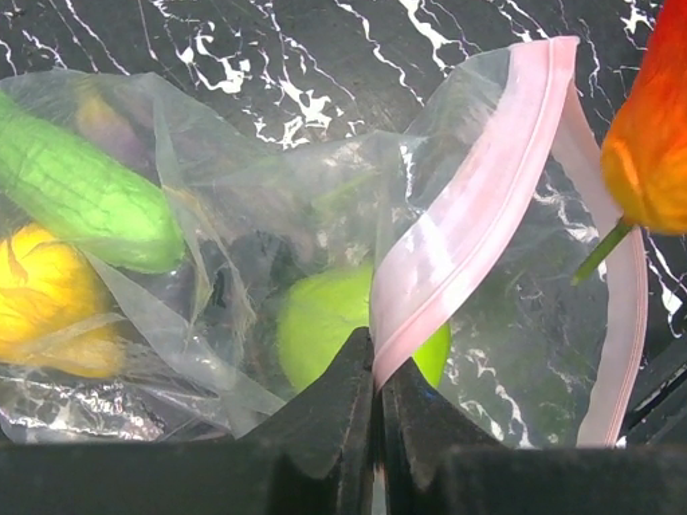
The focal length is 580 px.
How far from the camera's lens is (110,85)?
1.137 ft

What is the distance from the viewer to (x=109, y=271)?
27.8 centimetres

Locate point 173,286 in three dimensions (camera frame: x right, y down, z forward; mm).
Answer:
(-84, 15, 296)

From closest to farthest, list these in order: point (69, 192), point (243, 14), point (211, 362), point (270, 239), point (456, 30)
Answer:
point (69, 192), point (211, 362), point (270, 239), point (243, 14), point (456, 30)

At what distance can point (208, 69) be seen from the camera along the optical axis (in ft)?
1.186

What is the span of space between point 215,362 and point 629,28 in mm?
374

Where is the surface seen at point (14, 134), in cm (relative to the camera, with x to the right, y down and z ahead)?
(-15.6, -5.8, 28.7)

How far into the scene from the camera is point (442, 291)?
11.2 centimetres

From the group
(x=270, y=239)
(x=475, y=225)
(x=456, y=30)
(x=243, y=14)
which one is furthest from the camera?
(x=456, y=30)

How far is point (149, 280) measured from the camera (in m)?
0.290

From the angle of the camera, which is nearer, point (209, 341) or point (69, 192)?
point (69, 192)

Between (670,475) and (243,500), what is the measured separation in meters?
0.024

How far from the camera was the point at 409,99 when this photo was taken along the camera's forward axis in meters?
0.383

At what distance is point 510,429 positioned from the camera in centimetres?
37.8

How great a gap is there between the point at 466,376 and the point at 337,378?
11.25 inches

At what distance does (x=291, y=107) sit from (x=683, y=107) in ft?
0.925

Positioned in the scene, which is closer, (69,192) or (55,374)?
(69,192)

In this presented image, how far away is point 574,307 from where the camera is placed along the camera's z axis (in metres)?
0.393

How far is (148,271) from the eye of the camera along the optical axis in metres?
0.287

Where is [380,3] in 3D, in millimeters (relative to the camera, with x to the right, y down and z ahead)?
(25, -167, 384)

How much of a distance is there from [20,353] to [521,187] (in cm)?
25.9

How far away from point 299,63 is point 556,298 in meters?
0.231

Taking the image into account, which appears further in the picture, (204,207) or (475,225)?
(204,207)
